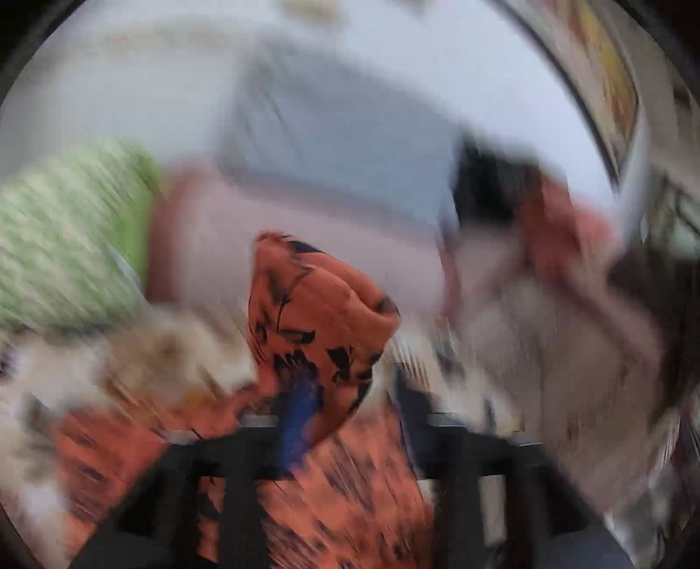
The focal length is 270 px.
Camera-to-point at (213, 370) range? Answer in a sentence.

The distance from the camera to the point at (213, 370) is 15.0 in.

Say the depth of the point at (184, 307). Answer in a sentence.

Seen from the camera, the point at (184, 307) lies at a depth of 18.3 in.

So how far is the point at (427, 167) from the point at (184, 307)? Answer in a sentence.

The point at (427, 167) and the point at (184, 307) are 27.3 in apart.

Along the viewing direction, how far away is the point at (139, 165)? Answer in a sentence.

Seen from the camera, the point at (139, 165) lies at a depth of 15.1 in.

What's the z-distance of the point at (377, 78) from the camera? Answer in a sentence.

Looking through the camera, the point at (377, 78) is about 19.5 in away.

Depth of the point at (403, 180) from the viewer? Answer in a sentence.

Seen from the camera, the point at (403, 180) lies at a depth of 25.5 in.

